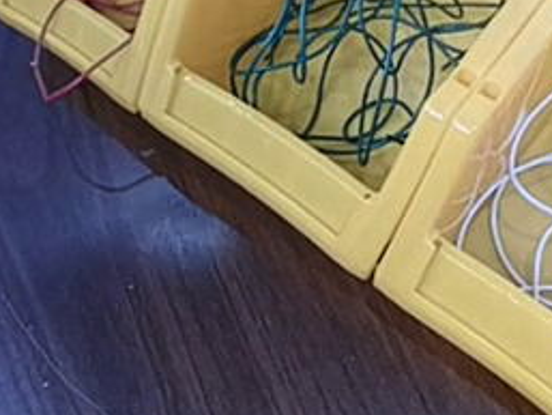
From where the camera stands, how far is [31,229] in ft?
1.01

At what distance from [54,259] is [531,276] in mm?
196

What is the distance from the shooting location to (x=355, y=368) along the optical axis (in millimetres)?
265

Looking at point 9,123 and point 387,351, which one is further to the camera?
point 9,123

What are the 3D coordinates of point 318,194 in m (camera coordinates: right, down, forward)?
(0.015, -0.004, 0.258)

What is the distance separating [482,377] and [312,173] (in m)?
0.10

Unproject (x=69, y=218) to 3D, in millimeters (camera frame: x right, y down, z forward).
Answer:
(-90, 5, 309)

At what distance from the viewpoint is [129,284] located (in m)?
0.29

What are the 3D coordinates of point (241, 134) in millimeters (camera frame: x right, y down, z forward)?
(-13, -27, 273)

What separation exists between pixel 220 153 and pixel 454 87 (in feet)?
0.31

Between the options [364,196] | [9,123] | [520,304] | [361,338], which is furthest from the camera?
[9,123]

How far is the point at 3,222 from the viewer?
0.31m

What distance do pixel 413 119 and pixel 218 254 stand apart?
10.4 cm

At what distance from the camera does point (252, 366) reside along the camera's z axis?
0.883ft

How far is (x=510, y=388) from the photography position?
256mm

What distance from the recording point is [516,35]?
0.773ft

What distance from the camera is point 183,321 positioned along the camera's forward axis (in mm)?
281

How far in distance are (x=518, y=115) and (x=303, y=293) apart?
0.11 meters

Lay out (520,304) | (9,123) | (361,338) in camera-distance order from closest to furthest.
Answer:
(520,304)
(361,338)
(9,123)

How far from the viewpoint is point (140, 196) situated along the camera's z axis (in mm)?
311

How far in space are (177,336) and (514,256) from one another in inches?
5.34

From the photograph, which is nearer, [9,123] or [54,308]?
[54,308]

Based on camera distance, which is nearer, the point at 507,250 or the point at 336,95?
the point at 507,250
